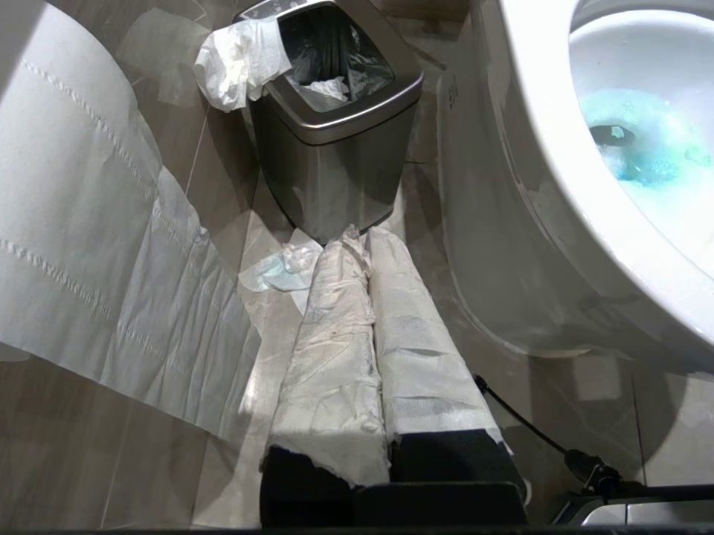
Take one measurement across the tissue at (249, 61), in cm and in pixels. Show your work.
True span ≈ 10.6 cm
Opposite edges: (196, 79), (284, 50)
Apparent span = sqrt((284 - 196)^2 + (79 - 50)^2) = 93 px
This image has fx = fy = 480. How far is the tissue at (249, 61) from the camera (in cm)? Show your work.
Distance = focal length * true span / apparent span = 480 * 10.6 / 93 = 54.7 cm
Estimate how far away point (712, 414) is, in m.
0.689
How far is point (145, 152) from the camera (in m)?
0.201
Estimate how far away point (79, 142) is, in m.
0.154
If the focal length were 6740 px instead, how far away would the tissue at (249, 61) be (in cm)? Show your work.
Distance = focal length * true span / apparent span = 6740 * 10.6 / 93 = 768.2 cm
